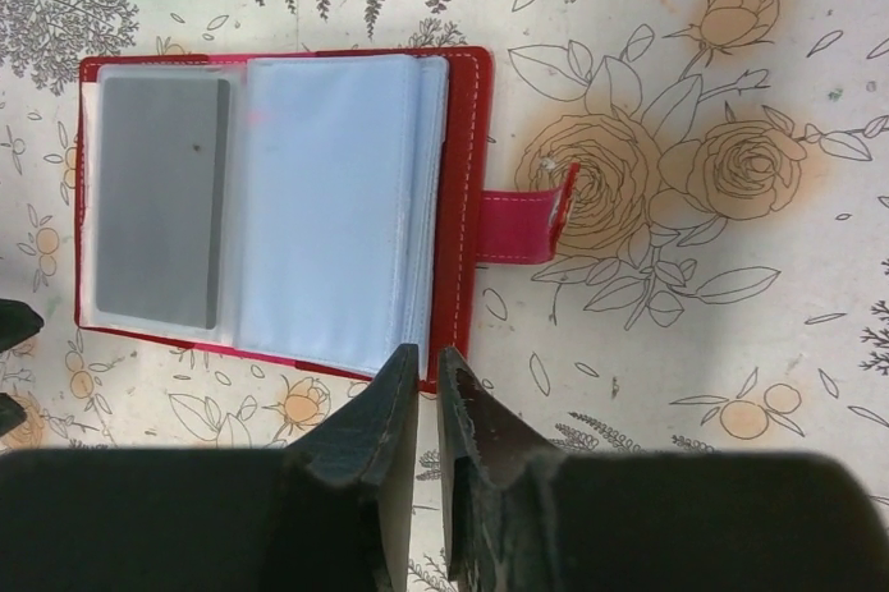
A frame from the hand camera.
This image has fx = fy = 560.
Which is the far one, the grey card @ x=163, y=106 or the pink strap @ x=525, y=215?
The grey card, by depth.
